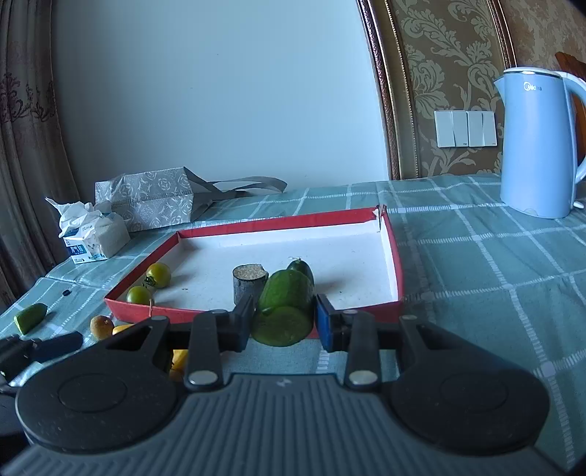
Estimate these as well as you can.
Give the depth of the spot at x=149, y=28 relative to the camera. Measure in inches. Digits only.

25.4

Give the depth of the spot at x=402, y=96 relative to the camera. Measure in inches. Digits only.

20.7

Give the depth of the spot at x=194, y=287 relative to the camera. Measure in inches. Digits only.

12.4

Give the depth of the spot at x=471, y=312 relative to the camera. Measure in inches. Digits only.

7.4

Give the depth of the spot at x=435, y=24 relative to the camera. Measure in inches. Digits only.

16.8

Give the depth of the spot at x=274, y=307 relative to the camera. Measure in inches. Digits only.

4.7

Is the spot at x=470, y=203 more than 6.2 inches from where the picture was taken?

yes

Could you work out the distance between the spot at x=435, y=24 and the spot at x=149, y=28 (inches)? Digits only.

34.0

